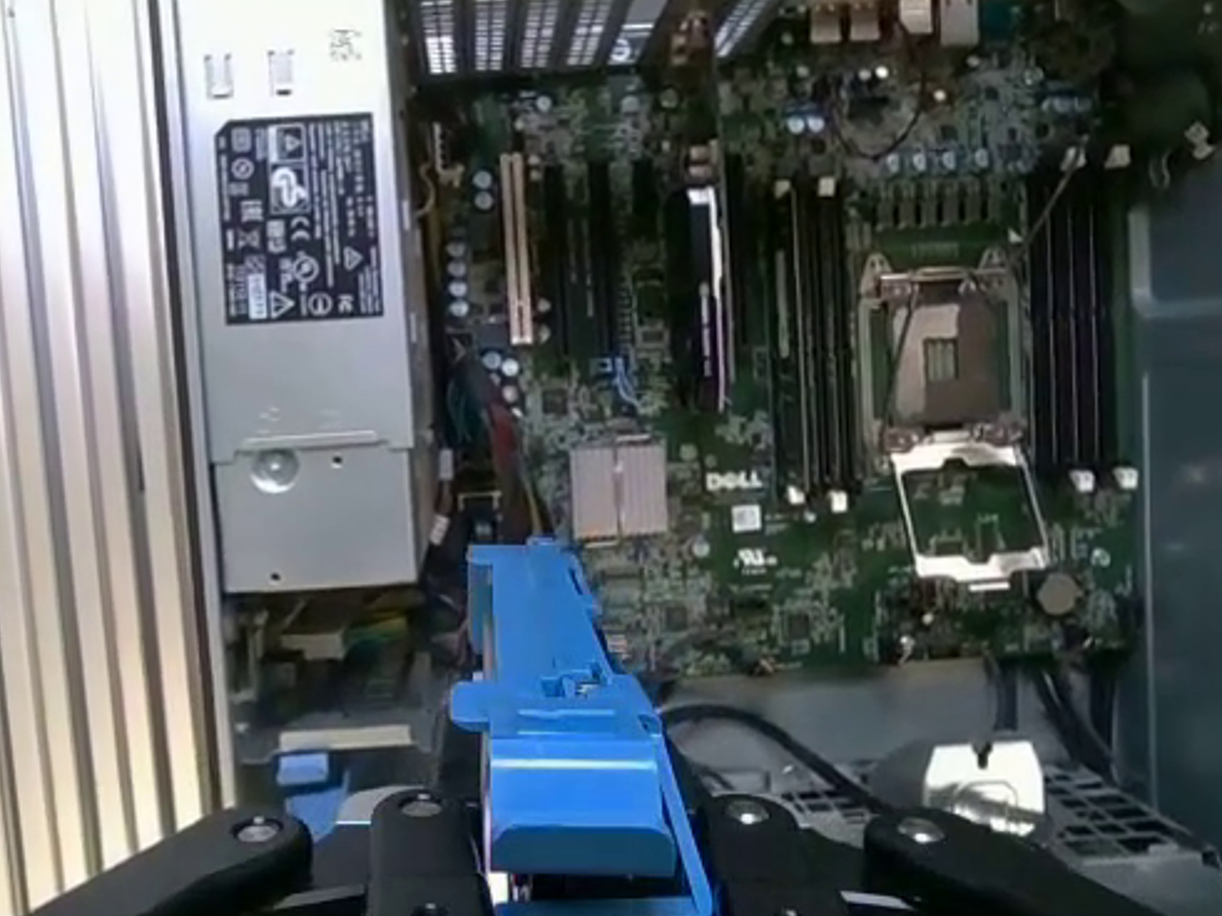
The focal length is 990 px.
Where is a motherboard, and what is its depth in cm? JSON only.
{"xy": [785, 317], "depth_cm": 45.3}
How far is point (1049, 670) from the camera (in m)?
0.489
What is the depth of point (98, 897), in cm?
9.2
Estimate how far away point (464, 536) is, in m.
0.458
